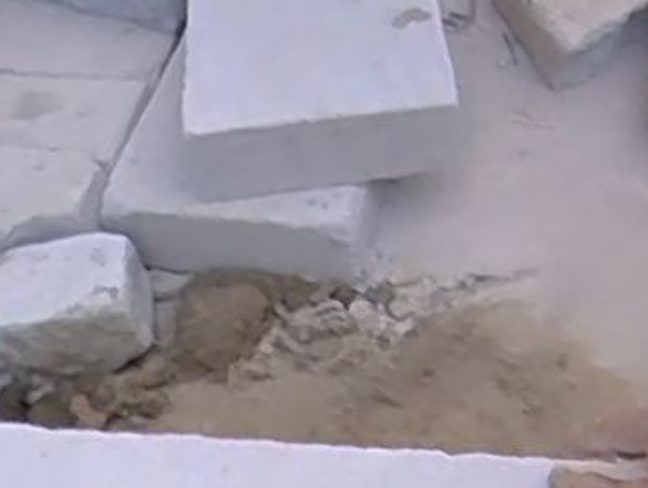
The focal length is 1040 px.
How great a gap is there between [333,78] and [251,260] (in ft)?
0.522

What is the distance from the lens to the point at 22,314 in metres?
0.765

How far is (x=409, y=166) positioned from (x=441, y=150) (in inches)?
1.16

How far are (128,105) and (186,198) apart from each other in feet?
0.413

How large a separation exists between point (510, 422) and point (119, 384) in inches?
11.30

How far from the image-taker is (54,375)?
2.653 feet

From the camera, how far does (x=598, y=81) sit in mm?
981

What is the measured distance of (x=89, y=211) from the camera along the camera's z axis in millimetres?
835

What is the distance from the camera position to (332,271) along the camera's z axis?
33.07 inches

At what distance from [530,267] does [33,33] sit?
0.525 metres

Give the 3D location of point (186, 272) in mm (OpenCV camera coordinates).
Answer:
(-107, 21, 873)

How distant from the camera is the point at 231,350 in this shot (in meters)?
0.806

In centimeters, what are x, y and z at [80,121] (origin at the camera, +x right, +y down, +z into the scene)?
(-19.6, -10.2, 89.0)

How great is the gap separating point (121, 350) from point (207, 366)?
2.47 inches

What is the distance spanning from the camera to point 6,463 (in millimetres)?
552

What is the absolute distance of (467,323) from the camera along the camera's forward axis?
2.693 ft

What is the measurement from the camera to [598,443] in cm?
50.5

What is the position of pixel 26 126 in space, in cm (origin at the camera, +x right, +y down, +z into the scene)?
(-24.1, -9.9, 90.6)
